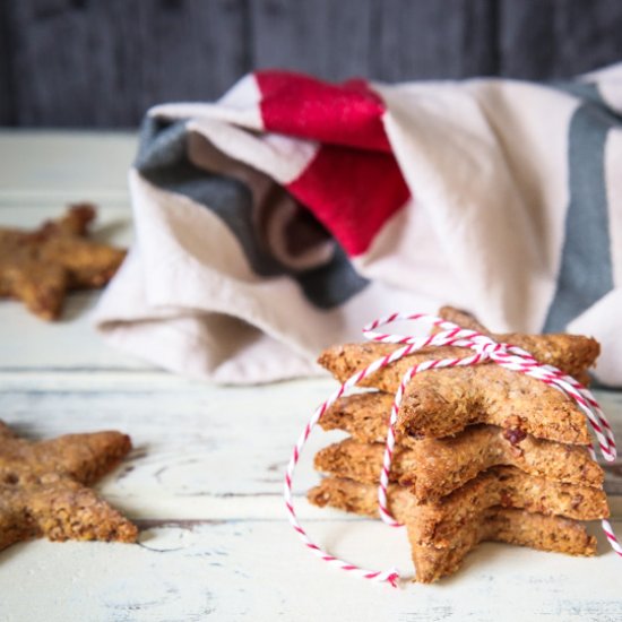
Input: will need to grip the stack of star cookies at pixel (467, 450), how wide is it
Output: 0.070 metres
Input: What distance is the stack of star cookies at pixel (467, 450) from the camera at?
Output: 0.348 metres
